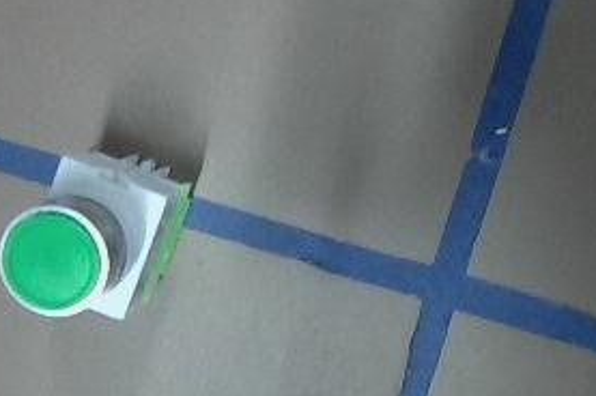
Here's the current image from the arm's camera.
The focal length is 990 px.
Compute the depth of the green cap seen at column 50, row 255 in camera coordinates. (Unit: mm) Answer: 238
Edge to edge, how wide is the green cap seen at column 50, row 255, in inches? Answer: 1
